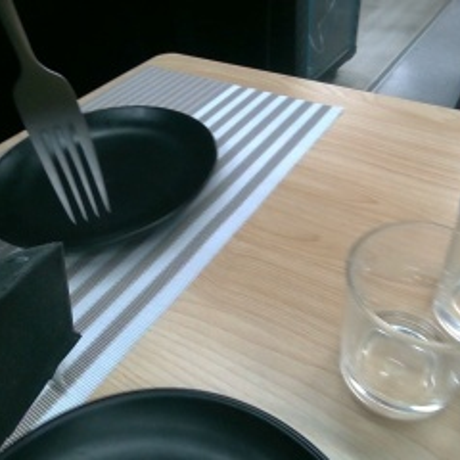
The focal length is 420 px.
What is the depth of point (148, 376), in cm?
25.4
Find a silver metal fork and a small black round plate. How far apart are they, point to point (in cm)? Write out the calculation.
Silver metal fork: at (46, 100), depth ~ 16.4 cm
Small black round plate: at (156, 146), depth ~ 42.3 cm
Offset in the image plane ~ 3.4 cm
Depth offset = 42.3 - 16.4 = 25.9 cm
Straight-line distance = sqrt(offset in the image plane**2 + depth offset**2) = sqrt(3.4**2 + 25.9**2) = 26.1 cm
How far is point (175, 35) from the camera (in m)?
1.525
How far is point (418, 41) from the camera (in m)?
2.203
